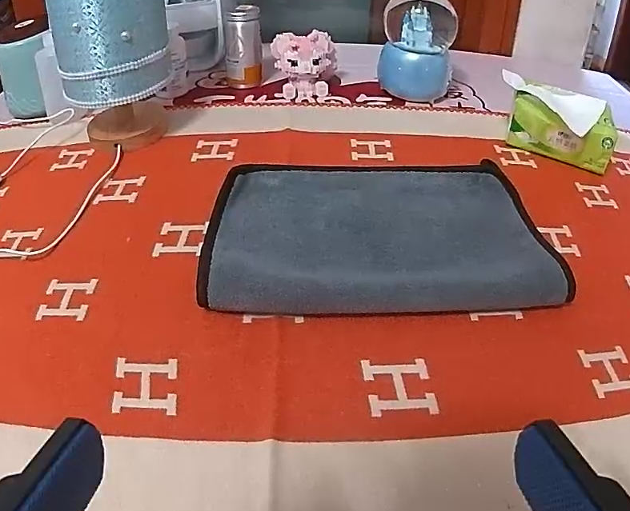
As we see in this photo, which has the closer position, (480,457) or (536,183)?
(480,457)

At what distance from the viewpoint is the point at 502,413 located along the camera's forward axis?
304 millimetres

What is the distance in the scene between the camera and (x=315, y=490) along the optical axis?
267 mm

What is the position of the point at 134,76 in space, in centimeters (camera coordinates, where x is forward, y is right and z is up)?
(46.7, -18.7, 18.9)

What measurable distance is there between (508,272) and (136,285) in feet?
0.986

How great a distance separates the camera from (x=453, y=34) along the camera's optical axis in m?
0.590

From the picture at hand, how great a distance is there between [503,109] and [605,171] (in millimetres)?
176

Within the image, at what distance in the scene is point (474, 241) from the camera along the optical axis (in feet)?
1.355

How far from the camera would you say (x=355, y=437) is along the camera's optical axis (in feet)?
0.963

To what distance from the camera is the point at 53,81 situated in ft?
1.822

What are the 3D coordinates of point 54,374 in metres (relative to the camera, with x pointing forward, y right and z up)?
(0.317, -0.191, -0.085)

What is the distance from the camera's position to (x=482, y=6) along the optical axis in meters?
0.766

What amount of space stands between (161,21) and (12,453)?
438 mm

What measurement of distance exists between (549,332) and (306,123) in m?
0.366

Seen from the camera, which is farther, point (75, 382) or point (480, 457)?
point (75, 382)

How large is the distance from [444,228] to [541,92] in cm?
24.6

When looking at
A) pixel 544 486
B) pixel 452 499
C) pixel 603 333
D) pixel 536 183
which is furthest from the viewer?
pixel 536 183

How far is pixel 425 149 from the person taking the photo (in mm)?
543

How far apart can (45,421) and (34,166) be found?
35.2cm

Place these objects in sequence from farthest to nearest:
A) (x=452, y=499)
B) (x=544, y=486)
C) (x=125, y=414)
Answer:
(x=125, y=414) → (x=452, y=499) → (x=544, y=486)

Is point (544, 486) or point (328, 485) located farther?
point (328, 485)

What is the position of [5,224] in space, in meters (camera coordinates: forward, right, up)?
(0.440, -0.321, 0.037)

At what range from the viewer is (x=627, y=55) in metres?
2.747
